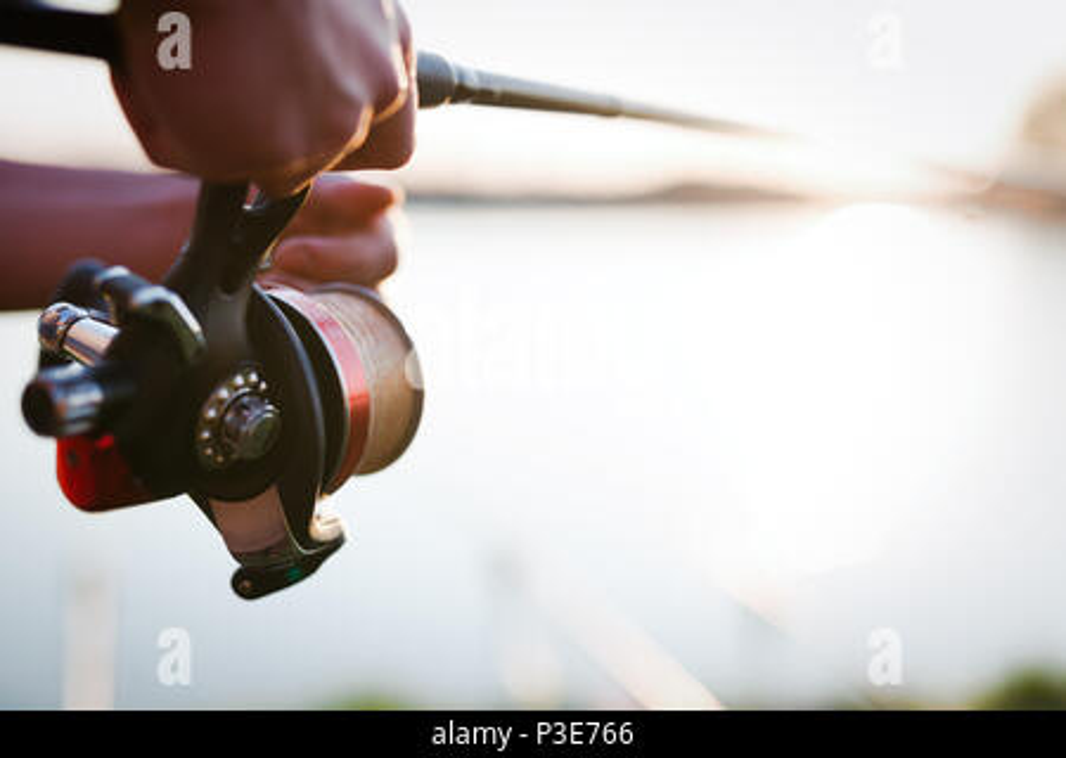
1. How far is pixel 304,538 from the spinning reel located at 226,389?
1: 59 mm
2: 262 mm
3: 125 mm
1
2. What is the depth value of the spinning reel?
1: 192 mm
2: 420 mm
2
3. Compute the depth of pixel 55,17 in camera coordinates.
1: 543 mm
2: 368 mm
2
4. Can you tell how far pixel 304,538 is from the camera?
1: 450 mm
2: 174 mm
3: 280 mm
1
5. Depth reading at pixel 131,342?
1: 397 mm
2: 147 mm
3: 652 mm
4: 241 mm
1
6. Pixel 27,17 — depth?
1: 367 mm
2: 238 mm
1
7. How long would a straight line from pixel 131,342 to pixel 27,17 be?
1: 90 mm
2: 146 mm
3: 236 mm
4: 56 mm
1
